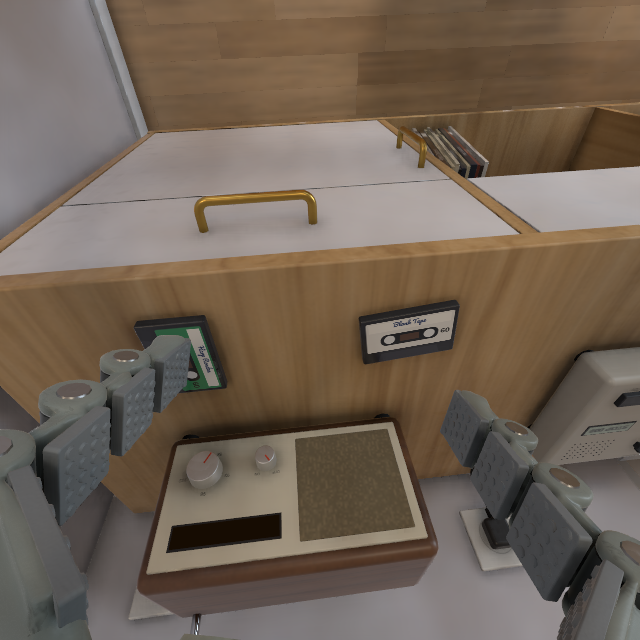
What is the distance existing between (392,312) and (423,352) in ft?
0.224

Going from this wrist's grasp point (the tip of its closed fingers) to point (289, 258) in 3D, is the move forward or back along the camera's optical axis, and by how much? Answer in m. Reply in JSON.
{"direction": "forward", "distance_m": 0.150}

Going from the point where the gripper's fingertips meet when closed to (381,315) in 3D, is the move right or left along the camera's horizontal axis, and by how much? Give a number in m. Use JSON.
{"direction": "right", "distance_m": 0.061}

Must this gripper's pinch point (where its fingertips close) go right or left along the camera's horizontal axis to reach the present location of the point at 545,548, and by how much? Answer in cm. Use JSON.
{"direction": "right", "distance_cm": 5.9}

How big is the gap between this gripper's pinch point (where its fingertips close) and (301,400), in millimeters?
277

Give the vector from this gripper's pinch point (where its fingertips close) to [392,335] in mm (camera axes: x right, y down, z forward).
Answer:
(74, -14, 194)

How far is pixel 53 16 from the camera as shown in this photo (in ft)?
1.838

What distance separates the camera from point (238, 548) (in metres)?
0.327

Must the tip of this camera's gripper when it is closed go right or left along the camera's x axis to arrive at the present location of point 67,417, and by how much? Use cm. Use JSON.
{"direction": "left", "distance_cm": 6.2}

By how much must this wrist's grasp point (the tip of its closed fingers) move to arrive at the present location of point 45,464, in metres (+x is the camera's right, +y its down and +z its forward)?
(-0.060, 0.002, -0.075)

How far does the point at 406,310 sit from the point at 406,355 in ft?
0.197

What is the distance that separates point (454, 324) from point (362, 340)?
96 mm

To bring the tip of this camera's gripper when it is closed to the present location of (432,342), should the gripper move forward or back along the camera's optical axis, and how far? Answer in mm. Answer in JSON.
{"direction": "forward", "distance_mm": 206}

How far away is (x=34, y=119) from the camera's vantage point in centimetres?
49.6

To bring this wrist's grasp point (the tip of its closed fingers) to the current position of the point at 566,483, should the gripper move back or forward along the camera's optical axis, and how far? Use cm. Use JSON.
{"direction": "back", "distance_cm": 5.2}

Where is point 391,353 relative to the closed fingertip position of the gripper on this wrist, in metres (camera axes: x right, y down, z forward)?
(0.077, 0.007, 0.211)

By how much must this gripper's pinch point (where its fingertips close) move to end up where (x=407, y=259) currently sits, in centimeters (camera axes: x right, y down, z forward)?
(7.8, -8.4, 14.9)

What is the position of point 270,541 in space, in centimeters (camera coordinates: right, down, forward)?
(-5.0, 22.2, 33.0)

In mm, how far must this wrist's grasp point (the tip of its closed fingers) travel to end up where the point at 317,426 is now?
305

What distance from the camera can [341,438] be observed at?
16.19 inches
